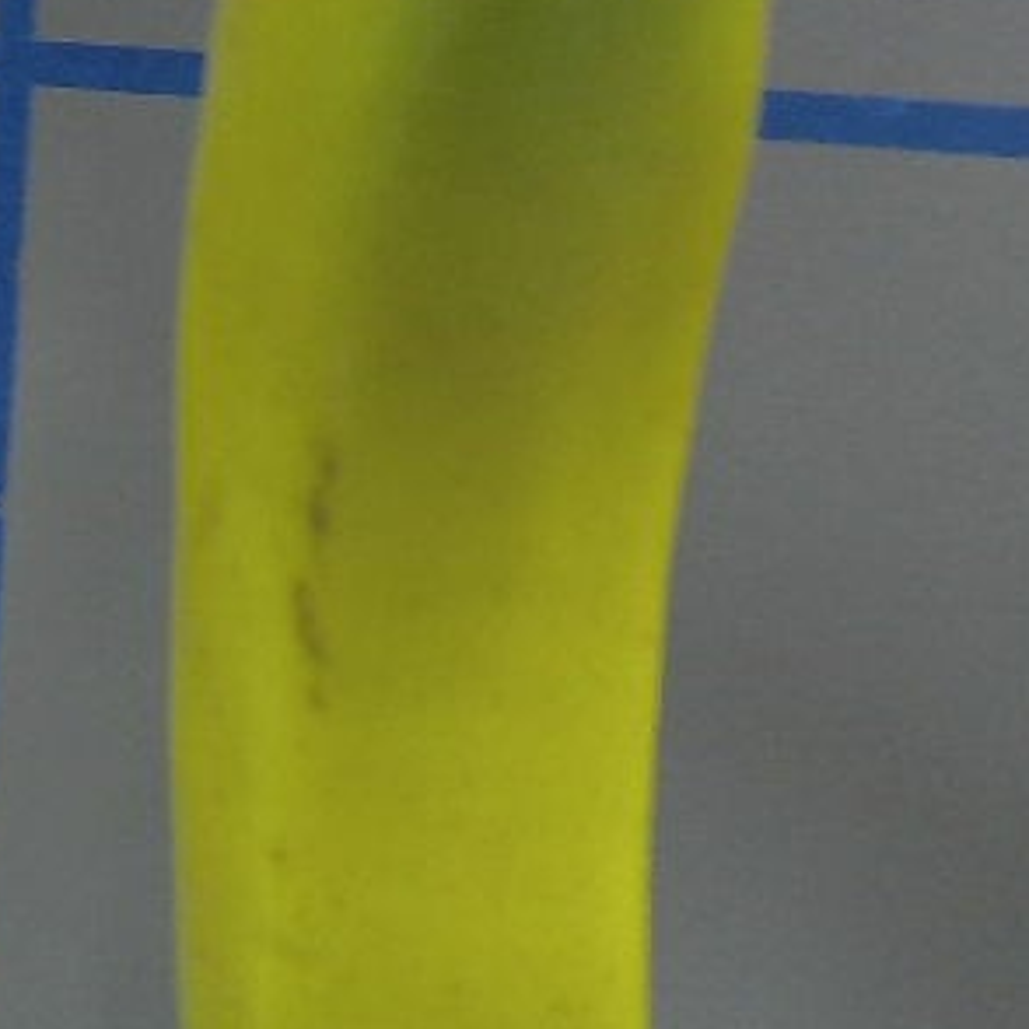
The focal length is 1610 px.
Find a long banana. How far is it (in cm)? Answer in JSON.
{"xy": [484, 57], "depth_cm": 12.3}
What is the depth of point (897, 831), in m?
0.34
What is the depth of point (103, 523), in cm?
38.4
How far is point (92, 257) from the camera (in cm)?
37.7
